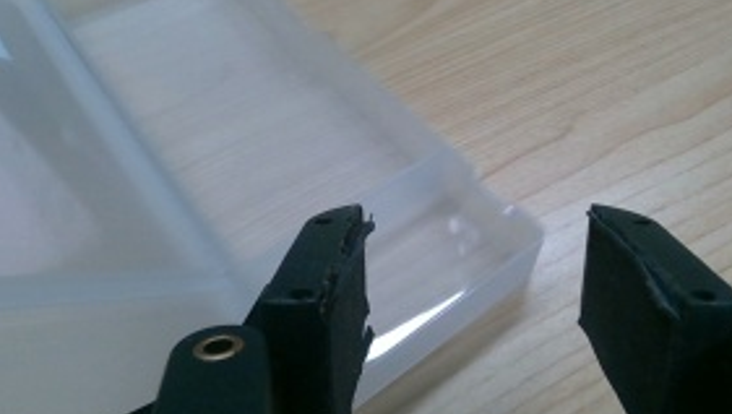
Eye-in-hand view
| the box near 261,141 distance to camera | 20.2 centimetres |
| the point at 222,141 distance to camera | 20.3 centimetres |
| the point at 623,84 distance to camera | 20.7 centimetres |
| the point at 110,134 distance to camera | 20.9 centimetres |
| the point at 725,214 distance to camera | 16.8 centimetres |
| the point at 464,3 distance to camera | 24.4 centimetres |
